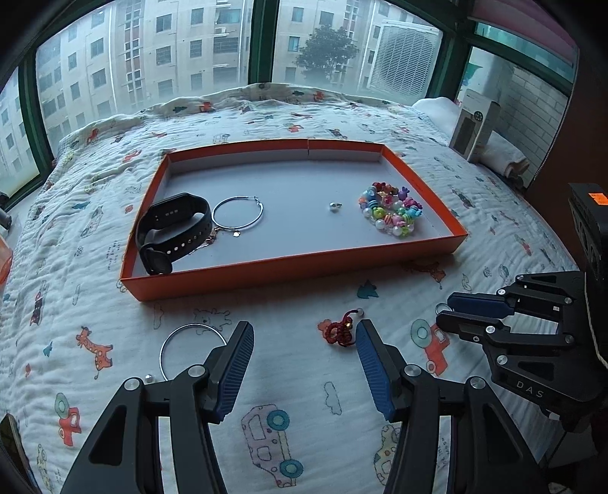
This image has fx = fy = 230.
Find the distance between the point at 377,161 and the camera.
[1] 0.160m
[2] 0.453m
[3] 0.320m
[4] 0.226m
3
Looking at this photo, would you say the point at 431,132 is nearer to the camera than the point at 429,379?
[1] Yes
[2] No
2
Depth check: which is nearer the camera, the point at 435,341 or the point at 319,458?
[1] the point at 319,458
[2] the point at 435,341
1
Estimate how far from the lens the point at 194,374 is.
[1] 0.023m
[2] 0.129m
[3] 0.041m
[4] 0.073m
4
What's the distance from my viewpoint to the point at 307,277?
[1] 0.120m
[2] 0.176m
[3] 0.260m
2
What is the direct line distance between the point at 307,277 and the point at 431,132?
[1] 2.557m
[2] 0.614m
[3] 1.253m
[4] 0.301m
2
